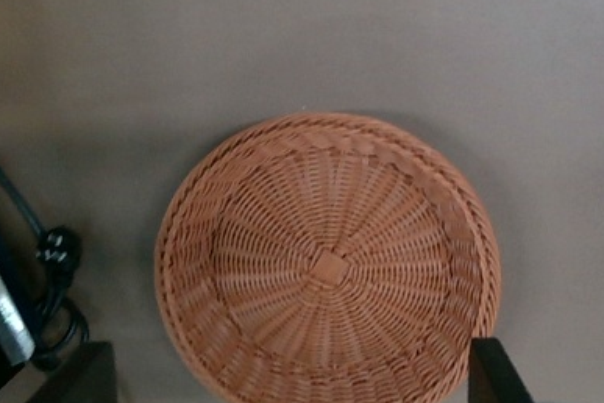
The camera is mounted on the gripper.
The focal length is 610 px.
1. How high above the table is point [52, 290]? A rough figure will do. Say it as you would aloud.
seventeen millimetres
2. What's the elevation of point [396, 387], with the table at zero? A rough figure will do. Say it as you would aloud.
thirty-five millimetres
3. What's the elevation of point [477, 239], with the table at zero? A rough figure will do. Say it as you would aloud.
sixty millimetres
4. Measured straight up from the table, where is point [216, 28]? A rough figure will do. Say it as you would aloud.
zero millimetres
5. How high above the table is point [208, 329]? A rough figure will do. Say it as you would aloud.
thirty-one millimetres
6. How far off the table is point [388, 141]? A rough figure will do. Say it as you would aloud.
fifty-seven millimetres
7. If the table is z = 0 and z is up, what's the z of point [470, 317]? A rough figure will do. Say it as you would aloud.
forty-three millimetres
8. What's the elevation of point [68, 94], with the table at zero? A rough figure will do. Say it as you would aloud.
zero millimetres
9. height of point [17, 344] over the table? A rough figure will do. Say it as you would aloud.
one hundred one millimetres
